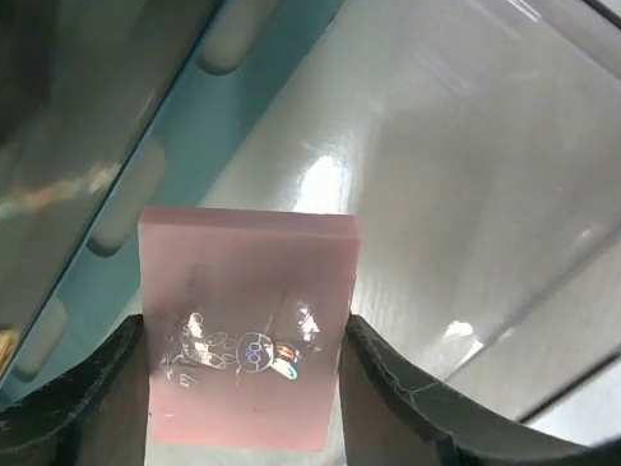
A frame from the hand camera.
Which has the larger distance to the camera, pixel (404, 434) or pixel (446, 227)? pixel (446, 227)
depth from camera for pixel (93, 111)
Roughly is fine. ~124 millimetres
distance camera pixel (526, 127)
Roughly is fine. ~199 millimetres
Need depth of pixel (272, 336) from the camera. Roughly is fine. ~139 millimetres
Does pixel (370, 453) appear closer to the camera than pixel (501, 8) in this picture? yes
